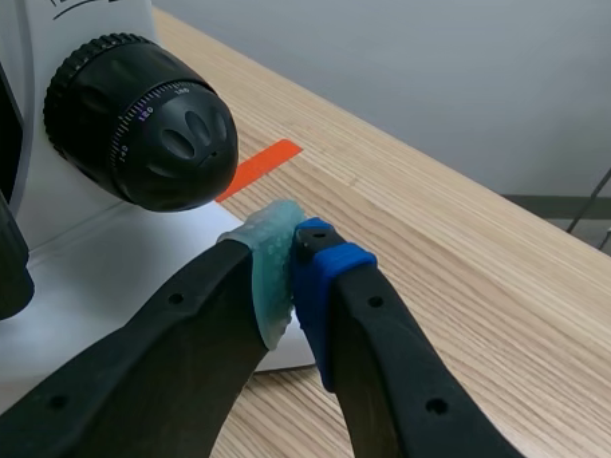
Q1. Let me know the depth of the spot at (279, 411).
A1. about 26.4 centimetres

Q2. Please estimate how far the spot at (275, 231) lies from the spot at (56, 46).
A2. about 11.7 centimetres

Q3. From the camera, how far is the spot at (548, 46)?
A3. about 105.9 centimetres

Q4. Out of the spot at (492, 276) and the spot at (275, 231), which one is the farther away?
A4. the spot at (492, 276)

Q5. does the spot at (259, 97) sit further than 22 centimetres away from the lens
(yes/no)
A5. yes

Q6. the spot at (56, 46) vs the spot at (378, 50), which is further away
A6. the spot at (378, 50)

